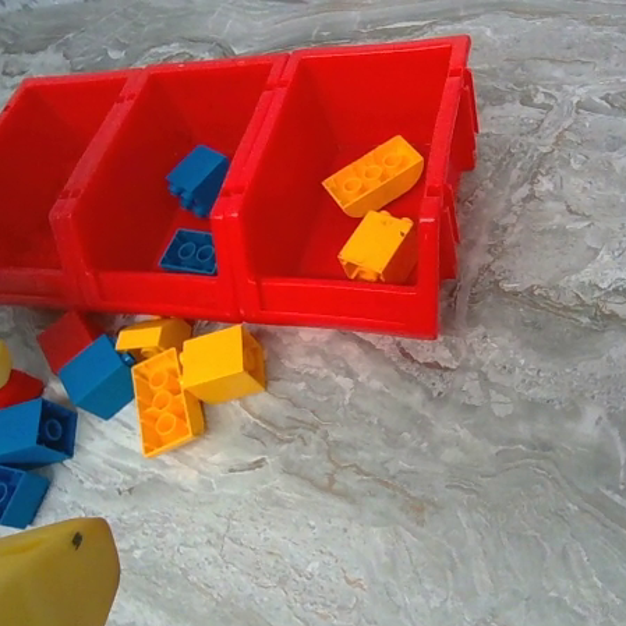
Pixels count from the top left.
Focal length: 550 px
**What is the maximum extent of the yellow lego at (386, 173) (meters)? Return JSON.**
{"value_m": 0.063}

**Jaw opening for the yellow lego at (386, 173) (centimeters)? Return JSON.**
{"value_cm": 3.7}

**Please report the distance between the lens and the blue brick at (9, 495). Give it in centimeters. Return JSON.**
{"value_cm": 32.4}

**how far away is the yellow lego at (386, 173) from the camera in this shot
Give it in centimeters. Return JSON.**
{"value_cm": 36.3}

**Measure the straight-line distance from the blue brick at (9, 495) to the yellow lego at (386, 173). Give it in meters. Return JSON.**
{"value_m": 0.308}

